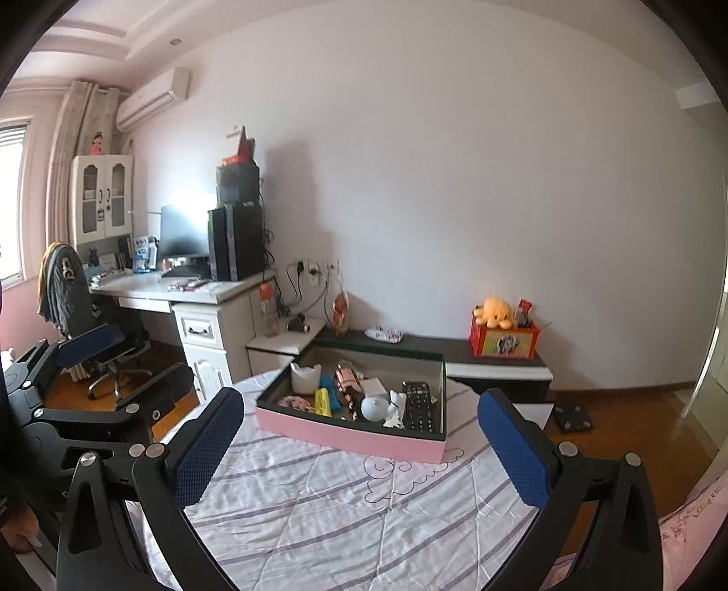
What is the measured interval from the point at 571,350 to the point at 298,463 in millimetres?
1691

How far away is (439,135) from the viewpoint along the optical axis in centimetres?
116.1

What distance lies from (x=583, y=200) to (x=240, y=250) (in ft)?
6.00

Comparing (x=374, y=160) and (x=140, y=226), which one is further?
(x=140, y=226)

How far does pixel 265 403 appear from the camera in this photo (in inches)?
15.08

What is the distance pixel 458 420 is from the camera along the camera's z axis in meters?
0.42

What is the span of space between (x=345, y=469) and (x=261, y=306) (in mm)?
1127

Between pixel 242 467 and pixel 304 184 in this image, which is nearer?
pixel 242 467

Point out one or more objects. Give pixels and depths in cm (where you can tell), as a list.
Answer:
- yellow plush (498,313): 118.0 cm
- striped white bedsheet (345,508): 27.2 cm
- white desk (193,296): 108.3 cm
- chair (73,291)
- yellow block (323,402): 43.8 cm
- rose-gold toy (346,383): 45.7 cm

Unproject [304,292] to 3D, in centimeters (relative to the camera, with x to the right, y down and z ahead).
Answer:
(-30.0, -10.6, 153.7)

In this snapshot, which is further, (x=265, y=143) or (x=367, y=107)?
(x=265, y=143)

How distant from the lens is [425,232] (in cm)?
133.1

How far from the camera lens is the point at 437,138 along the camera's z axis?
117.1cm

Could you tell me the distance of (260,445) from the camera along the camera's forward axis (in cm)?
36.4

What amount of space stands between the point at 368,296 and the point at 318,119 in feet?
3.35

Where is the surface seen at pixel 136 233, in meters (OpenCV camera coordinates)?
(-1.849, -0.646, 1.734)

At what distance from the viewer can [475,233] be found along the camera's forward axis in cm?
127.8

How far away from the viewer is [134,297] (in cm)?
116.1
